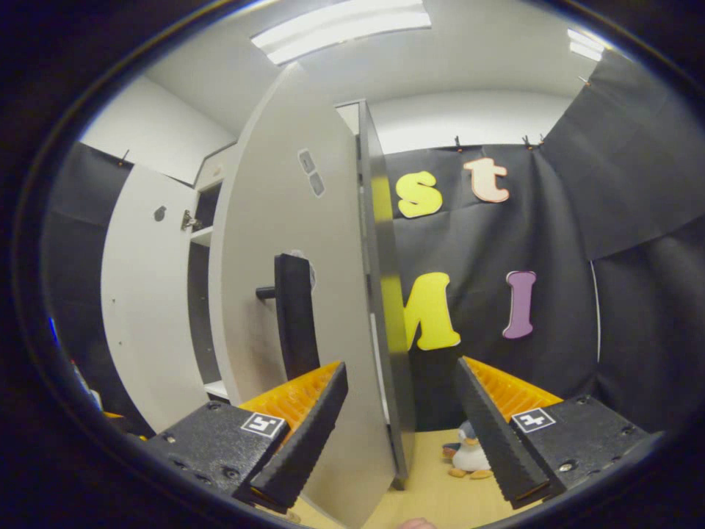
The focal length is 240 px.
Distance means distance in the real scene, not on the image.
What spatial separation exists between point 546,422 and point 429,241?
0.823 metres

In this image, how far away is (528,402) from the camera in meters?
0.066

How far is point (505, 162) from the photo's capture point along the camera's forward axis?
79.4cm

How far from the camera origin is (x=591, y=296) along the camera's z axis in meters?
0.549

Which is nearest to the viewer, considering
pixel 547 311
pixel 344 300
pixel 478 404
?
pixel 478 404

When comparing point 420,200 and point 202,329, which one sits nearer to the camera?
point 202,329

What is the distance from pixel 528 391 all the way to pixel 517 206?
3.079ft

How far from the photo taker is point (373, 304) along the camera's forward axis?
13.16 inches

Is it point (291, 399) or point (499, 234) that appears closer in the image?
point (291, 399)

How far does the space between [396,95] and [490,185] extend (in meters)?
1.452

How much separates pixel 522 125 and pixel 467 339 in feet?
4.601

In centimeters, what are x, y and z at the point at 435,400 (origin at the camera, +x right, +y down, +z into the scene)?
(29.5, 59.8, 72.9)

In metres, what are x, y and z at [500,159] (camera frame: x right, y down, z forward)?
(0.638, -0.554, 0.806)

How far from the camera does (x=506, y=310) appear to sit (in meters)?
0.703

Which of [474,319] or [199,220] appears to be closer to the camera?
[199,220]

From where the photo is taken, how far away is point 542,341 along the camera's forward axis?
2.109 feet

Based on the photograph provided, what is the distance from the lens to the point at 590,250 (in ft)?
1.784

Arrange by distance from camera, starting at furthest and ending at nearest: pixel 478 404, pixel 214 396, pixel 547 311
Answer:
1. pixel 547 311
2. pixel 214 396
3. pixel 478 404

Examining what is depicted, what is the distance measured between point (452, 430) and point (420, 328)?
1.769 ft

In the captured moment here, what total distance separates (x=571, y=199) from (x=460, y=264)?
606 millimetres

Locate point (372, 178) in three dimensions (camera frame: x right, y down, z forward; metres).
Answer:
(0.031, -0.172, 0.388)

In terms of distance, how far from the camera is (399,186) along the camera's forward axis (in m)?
0.935

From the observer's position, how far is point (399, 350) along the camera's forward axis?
40.2 cm
